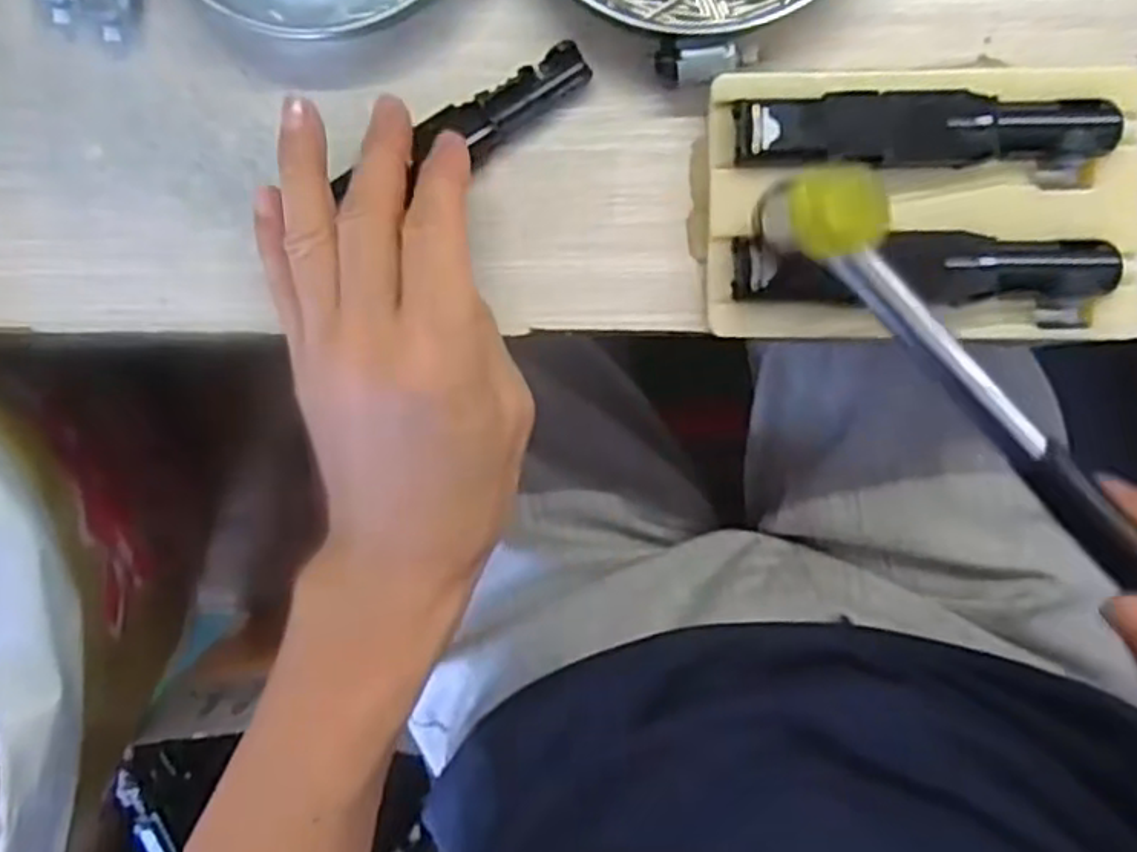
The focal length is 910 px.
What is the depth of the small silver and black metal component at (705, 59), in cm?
31.3
